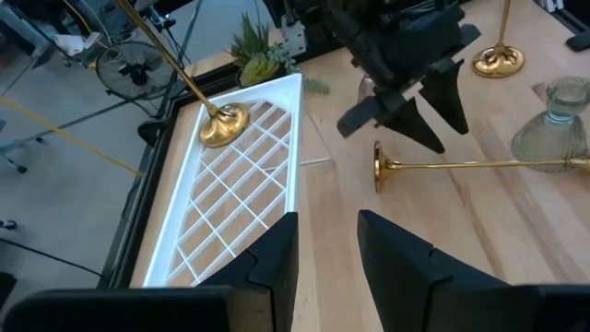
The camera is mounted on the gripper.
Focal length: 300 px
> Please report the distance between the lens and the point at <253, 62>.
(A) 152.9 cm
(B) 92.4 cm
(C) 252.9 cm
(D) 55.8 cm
(D)
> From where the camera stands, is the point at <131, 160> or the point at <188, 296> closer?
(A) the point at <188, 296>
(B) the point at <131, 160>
(A)
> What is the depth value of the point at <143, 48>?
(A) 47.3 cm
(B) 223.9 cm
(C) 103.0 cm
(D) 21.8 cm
(B)
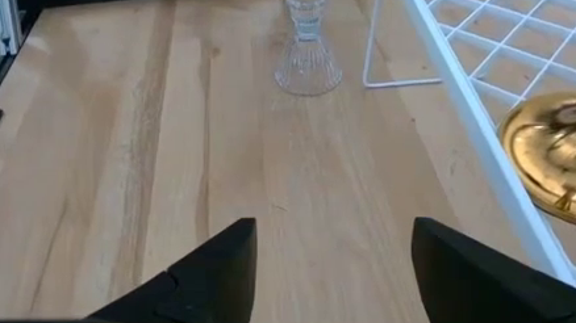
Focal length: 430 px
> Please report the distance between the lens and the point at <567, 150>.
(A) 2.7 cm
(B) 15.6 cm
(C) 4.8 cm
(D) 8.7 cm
(B)
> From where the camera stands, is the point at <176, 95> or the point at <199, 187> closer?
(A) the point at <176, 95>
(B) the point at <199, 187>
(B)
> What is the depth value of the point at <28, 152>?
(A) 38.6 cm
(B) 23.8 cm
(A)
